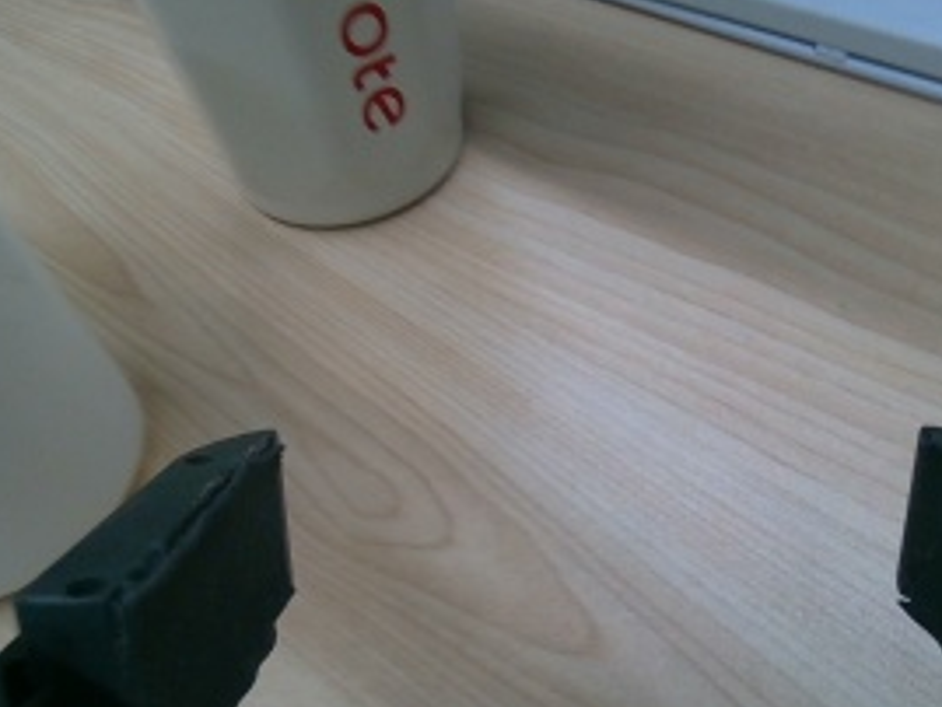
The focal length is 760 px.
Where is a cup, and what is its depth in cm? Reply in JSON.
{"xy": [320, 68], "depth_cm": 17.3}
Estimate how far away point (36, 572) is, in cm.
15.1
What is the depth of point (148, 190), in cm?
23.2
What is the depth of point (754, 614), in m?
0.145
